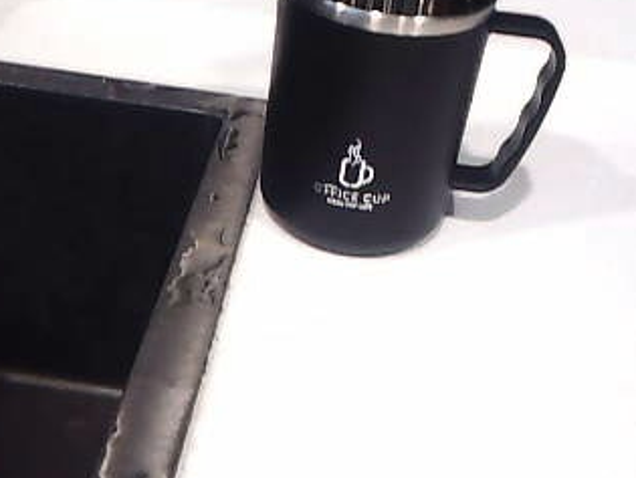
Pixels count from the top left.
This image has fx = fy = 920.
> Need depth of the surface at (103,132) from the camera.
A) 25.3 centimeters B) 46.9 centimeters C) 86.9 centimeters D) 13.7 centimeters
B
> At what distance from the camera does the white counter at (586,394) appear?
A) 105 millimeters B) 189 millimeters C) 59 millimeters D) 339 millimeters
D
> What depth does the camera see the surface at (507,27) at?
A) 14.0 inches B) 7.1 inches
A
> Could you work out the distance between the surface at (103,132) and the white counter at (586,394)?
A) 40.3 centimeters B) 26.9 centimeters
B
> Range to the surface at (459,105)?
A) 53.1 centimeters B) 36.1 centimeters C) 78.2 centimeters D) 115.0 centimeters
B
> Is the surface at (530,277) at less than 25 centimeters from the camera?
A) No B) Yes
A
